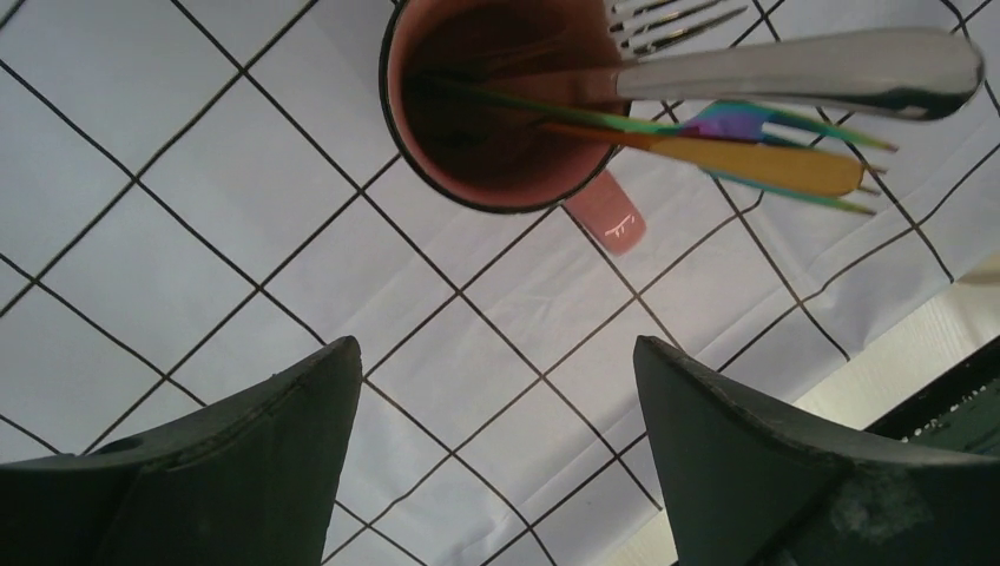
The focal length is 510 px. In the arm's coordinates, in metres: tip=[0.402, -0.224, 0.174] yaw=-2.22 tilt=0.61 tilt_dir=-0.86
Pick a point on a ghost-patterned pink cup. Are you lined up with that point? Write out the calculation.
Ghost-patterned pink cup: pixel (467, 153)
Where the gripper would land if lowered straight down: (459, 240)
Error right in the image ≈ 0.004 m
Error up in the image ≈ 0.051 m
Image right, in the arm's axes = (cos(yaw), sin(yaw)) = (cos(-2.22), sin(-2.22)) = (-0.605, -0.797)
Image up, in the arm's axes = (-sin(yaw), cos(yaw)) = (0.797, -0.605)
Move = error right × image right + error up × image up = 0.004 × (-0.605, -0.797) + 0.051 × (0.797, -0.605) = (0.038, -0.034) m
Goal = tip + move = (0.402, -0.224) + (0.038, -0.034) = (0.440, -0.258) m
Distance to move = √(0.038² + (-0.034)²) = 0.051 m
Lined up (within 0.02 m)? 0.051 ≥ 0.02, so no
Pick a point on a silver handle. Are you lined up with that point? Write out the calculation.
Silver handle: pixel (901, 73)
Where the gripper would land if lowered straight down: (459, 240)
Error right in the image ≈ 0.091 m
Error up in the image ≈ 0.073 m
Image right, in the arm's axes = (cos(yaw), sin(yaw)) = (cos(-2.22), sin(-2.22)) = (-0.605, -0.797)
Image up, in the arm's axes = (-sin(yaw), cos(yaw)) = (0.797, -0.605)
Move = error right × image right + error up × image up = 0.091 × (-0.605, -0.797) + 0.073 × (0.797, -0.605) = (0.003, -0.117) m
Goal = tip + move = (0.402, -0.224) + (0.003, -0.117) = (0.405, -0.341) m
Distance to move = √(0.003² + (-0.117)²) = 0.117 m
Lined up (within 0.02 m)? 0.117 ≥ 0.02, so no
